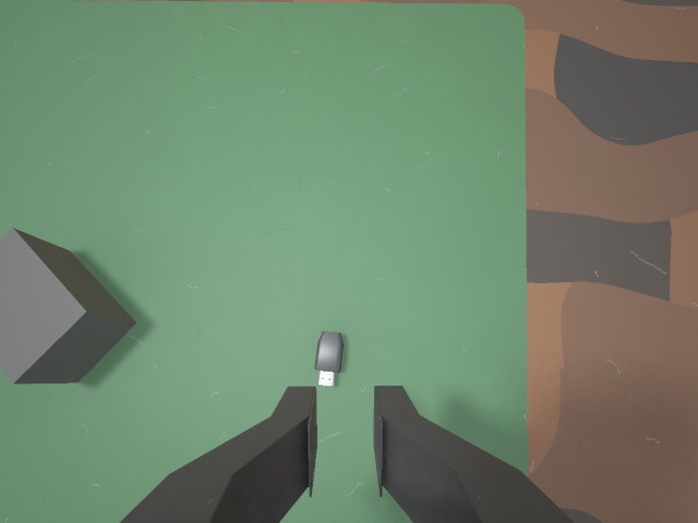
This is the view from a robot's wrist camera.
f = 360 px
What distance separates the block seen at (52, 313) from the plug seen at (328, 356)?
A. 19.4 cm B. 27.9 cm C. 13.4 cm D. 40.3 cm
C
Depth reading at the block seen at (52, 313)?
A. 42.7 cm B. 17.2 cm C. 67.3 cm D. 27.1 cm
B
What's the distance from my viewpoint to the point at (471, 101)?
A. 14.5 cm B. 23.0 cm
B
